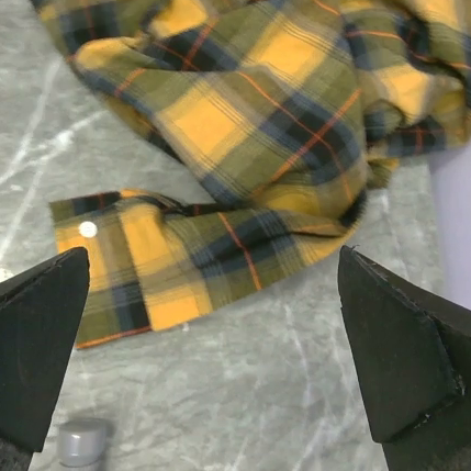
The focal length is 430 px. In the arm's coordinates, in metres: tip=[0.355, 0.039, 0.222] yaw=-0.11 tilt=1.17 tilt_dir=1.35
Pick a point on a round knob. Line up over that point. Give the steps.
Round knob: pixel (81, 437)
Going straight down, the gripper lands at: (157, 298)
Error right in the picture ≈ -0.046 m
Error up in the picture ≈ -0.094 m
Picture right, in the arm's axes = (cos(yaw), sin(yaw)) = (cos(-0.11), sin(-0.11)) = (0.994, -0.110)
Picture up, in the arm's axes = (-sin(yaw), cos(yaw)) = (0.110, 0.994)
Move = error right × picture right + error up × picture up = -0.046 × (0.994, -0.110) + (-0.094) × (0.110, 0.994) = (-0.056, -0.088) m
Goal = tip + move = (0.355, 0.039) + (-0.056, -0.088) = (0.299, -0.049) m
Distance to move = √((-0.056)² + (-0.088)²) = 0.104 m
Already lined up (within 0.02 m)? 0.104 ≥ 0.02, so no
